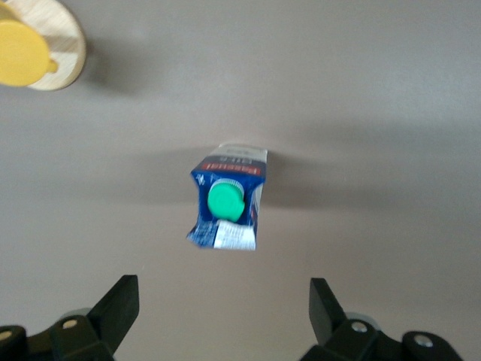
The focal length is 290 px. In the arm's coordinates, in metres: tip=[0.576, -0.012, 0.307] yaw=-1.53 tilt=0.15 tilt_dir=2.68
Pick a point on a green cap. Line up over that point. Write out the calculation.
Green cap: at (226, 204)
Spot straight below the gripper: (240, 225)
Offset right in the picture ≈ -0.011 m
Offset up in the picture ≈ 0.020 m
Picture right, in the arm's axes = (cos(yaw), sin(yaw)) = (cos(-1.53), sin(-1.53)) = (0.041, -0.999)
Picture up, in the arm's axes = (-sin(yaw), cos(yaw)) = (0.999, 0.041)
Move = offset right * picture right + offset up * picture up = -0.011 * (0.041, -0.999) + 0.020 * (0.999, 0.041) = (0.020, 0.012) m
Target = tip + move = (0.576, -0.012) + (0.020, 0.012) = (0.596, 0.000) m
Length of the move = sqrt(0.020^2 + 0.012^2) = 0.023 m
Lined up before the move (within 0.02 m)? 0.023 >= 0.02, so no
